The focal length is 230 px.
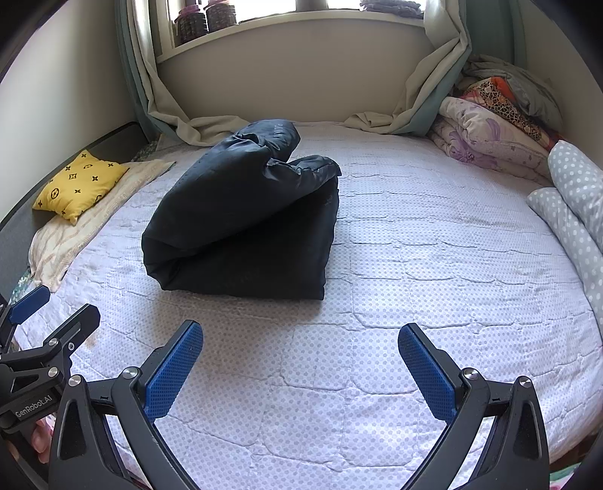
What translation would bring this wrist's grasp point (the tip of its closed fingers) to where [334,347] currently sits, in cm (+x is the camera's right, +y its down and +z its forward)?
(3.7, 5.9, 10.4)

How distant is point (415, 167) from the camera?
491 mm

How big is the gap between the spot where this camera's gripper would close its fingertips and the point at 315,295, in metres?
0.146

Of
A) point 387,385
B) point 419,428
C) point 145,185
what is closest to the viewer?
point 419,428

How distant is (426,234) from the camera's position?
12.62 inches

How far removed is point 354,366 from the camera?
0.214 metres

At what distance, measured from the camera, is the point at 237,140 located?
9.00 inches

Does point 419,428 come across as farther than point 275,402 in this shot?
No

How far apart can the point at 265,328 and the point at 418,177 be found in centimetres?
44.5

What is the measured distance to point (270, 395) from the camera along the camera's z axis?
0.667ft

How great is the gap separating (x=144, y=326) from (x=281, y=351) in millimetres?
203

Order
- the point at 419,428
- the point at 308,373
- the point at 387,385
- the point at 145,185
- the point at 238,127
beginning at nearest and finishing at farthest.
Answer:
the point at 419,428 < the point at 387,385 < the point at 308,373 < the point at 145,185 < the point at 238,127

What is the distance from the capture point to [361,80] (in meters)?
0.707

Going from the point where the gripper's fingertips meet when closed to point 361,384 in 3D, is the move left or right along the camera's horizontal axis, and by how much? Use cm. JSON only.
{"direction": "right", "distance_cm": 6.1}

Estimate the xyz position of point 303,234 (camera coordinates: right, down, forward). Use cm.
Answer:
(0.7, -3.0, 29.7)

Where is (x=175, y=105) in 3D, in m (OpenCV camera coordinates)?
(-0.573, -0.707, 0.793)

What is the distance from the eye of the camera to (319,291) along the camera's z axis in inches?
10.78

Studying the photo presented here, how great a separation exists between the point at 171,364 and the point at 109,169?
97.3cm

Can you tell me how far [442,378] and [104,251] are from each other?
2.045ft

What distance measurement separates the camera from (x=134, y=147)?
36.04 inches

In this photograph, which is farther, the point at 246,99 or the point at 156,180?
the point at 246,99

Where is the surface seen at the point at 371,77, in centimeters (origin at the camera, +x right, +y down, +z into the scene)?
(29.0, -72.2, 68.9)

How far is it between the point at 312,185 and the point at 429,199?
0.271 meters

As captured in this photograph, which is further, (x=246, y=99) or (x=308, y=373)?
(x=246, y=99)

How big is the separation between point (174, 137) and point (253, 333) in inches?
39.11

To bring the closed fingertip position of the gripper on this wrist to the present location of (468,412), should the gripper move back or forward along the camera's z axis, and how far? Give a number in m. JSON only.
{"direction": "back", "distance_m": 0.085}

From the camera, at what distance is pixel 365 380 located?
0.657 feet
